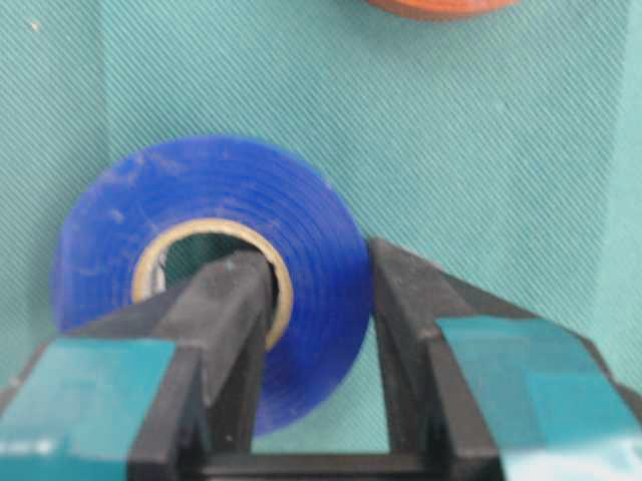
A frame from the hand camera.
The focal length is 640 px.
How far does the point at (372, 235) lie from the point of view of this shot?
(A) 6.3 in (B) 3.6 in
(A) 6.3 in
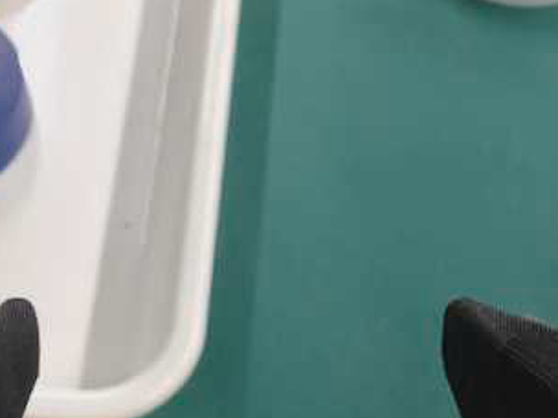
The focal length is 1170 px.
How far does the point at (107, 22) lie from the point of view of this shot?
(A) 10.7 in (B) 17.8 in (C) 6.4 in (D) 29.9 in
(B) 17.8 in
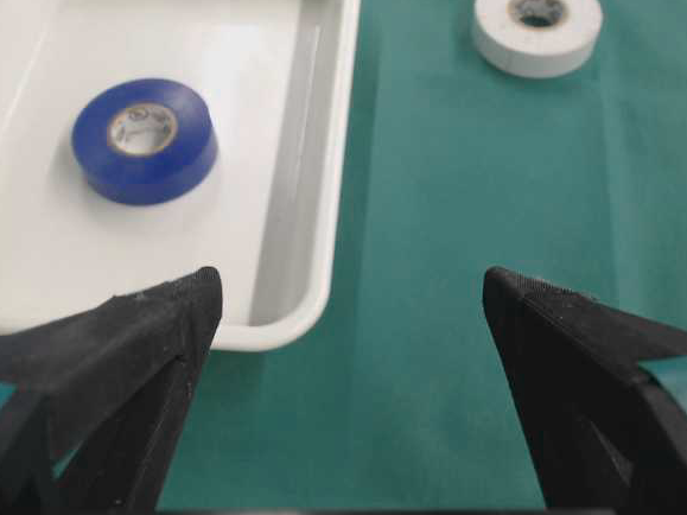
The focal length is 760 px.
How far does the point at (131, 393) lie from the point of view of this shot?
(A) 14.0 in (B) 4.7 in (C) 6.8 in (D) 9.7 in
(B) 4.7 in
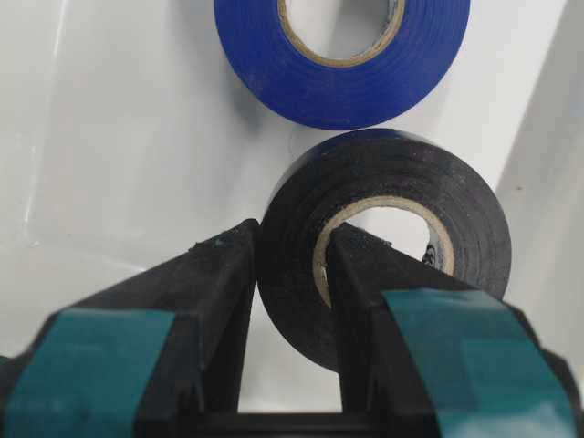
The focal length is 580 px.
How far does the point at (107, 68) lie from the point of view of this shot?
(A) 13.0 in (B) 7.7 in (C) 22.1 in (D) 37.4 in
(B) 7.7 in
